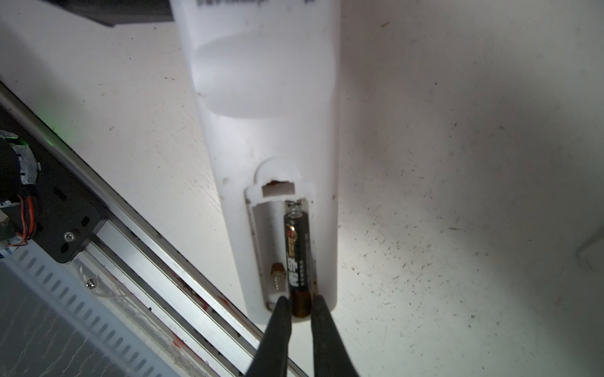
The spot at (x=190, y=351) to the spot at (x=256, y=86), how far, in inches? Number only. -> 10.8
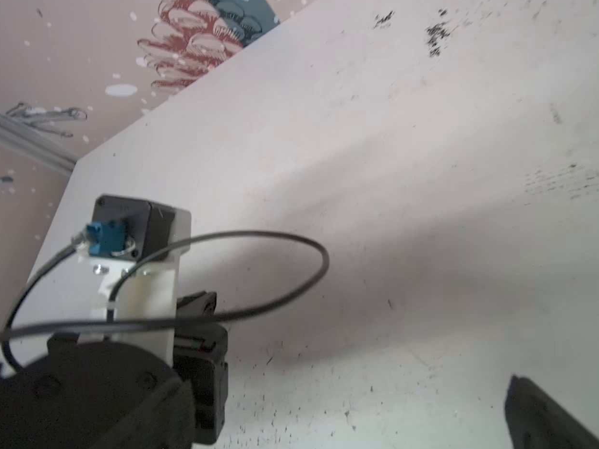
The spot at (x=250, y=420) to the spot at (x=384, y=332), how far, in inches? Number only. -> 5.4
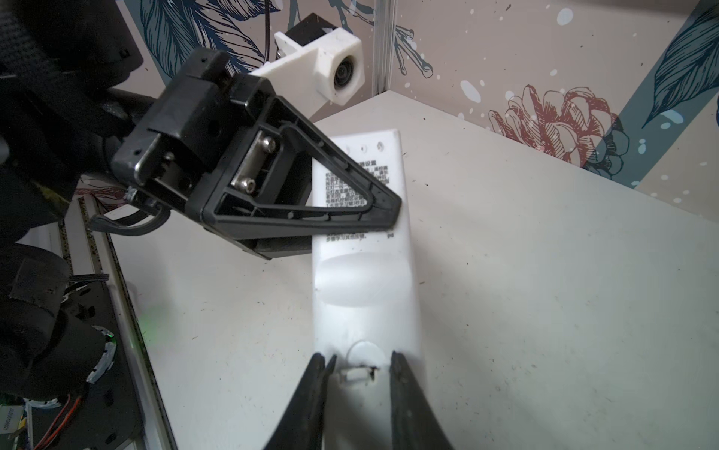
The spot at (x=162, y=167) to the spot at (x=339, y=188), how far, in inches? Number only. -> 2.9
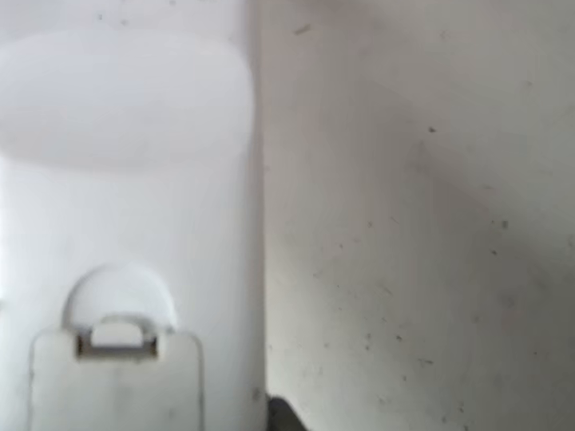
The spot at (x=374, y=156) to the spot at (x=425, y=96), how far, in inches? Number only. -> 1.2
